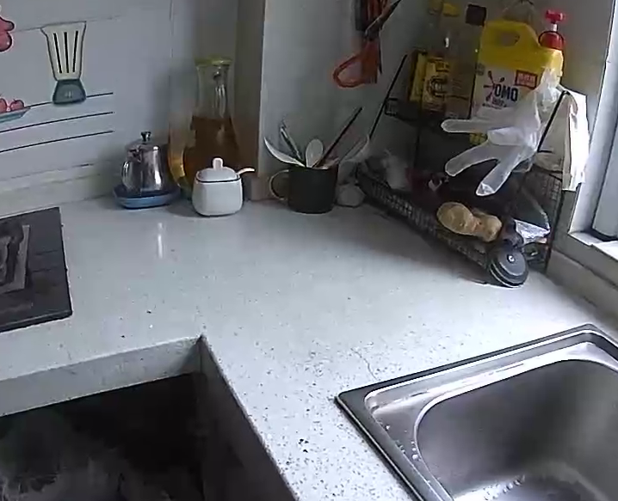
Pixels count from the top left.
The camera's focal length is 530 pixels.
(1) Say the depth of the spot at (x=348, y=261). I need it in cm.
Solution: 73.0
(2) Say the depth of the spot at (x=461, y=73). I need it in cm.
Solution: 79.0
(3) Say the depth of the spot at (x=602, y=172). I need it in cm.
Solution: 70.4
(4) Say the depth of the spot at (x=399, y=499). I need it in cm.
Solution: 34.4
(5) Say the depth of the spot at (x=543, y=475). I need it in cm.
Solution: 58.6
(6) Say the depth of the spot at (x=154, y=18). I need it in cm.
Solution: 86.6
